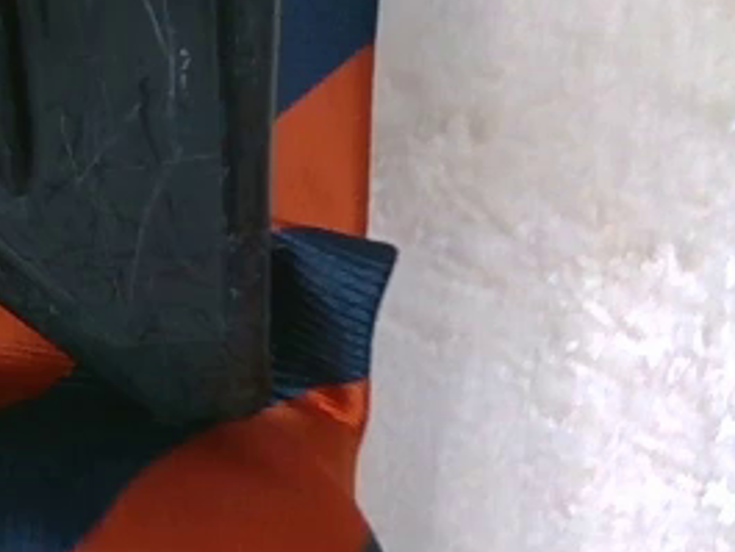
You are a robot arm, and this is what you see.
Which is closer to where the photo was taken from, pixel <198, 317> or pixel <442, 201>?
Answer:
pixel <198, 317>
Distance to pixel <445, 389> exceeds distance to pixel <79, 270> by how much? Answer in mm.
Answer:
63
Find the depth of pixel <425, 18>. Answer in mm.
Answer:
182
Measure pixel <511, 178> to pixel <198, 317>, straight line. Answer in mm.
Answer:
78
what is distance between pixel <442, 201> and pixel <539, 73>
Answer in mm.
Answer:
25
